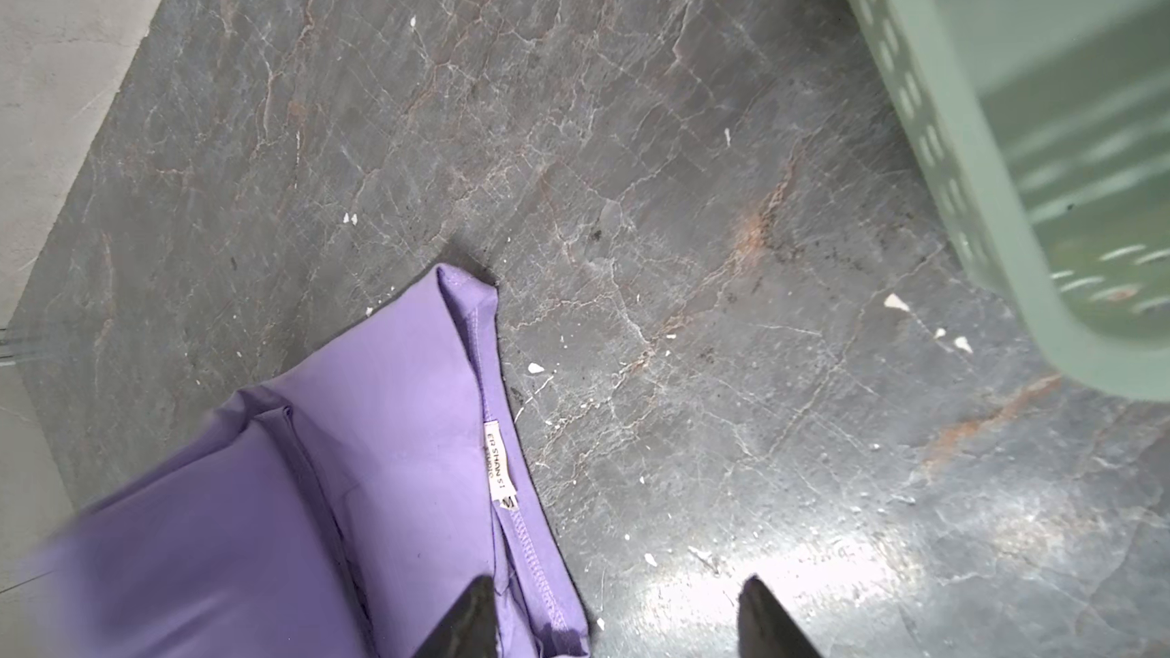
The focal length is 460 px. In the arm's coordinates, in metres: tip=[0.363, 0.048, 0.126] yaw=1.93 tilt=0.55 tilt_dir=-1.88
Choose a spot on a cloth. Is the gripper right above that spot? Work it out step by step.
Cloth: at (362, 501)
Spot straight below the gripper: (728, 425)
Error right in the picture ≈ -0.234 m
Error up in the picture ≈ -0.078 m
Picture right, in the arm's axes = (cos(yaw), sin(yaw)) = (cos(1.93), sin(1.93)) = (-0.352, 0.936)
Picture up, in the arm's axes = (-sin(yaw), cos(yaw)) = (-0.936, -0.352)
Move = error right × picture right + error up × picture up = -0.234 × (-0.352, 0.936) + (-0.078) × (-0.936, -0.352) = (0.155, -0.192) m
Goal = tip + move = (0.363, 0.048) + (0.155, -0.192) = (0.518, -0.144) m
Distance to move = √(0.155² + (-0.192)²) = 0.247 m
Lined up (within 0.02 m)? 0.247 ≥ 0.02, so no
